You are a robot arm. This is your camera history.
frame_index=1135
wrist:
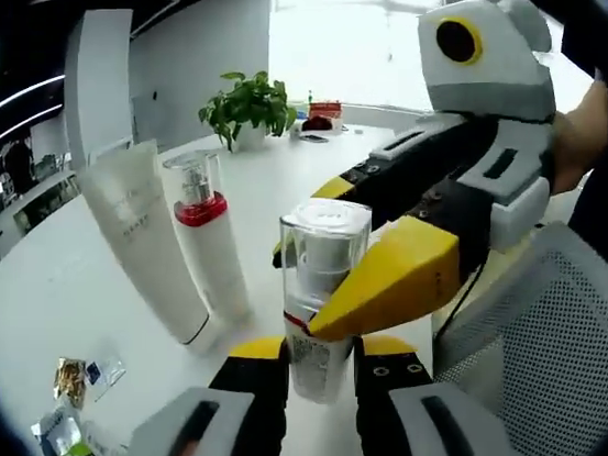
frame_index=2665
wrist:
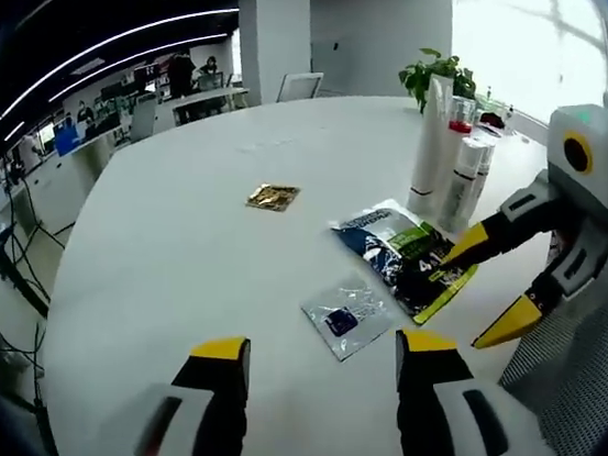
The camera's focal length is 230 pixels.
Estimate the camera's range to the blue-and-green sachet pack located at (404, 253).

Roughly 24.0 centimetres from the viewpoint.

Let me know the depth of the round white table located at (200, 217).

Estimated at 31.4 centimetres.

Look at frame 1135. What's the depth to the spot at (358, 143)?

Close to 99.6 centimetres.

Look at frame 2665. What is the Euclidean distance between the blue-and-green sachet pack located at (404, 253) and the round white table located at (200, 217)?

Best guess: 27.4 centimetres.

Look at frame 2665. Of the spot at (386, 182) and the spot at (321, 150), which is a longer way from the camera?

The farther one is the spot at (321, 150).

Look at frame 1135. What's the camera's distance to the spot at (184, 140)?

Close to 265.9 centimetres.

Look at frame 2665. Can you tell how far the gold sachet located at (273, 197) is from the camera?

It's roughly 34.5 centimetres from the lens.

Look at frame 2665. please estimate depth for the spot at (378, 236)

26.2 centimetres from the camera.

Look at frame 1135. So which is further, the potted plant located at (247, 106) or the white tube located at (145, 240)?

The potted plant, by depth.

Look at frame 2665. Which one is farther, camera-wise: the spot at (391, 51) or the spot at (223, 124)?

I think the spot at (391, 51).

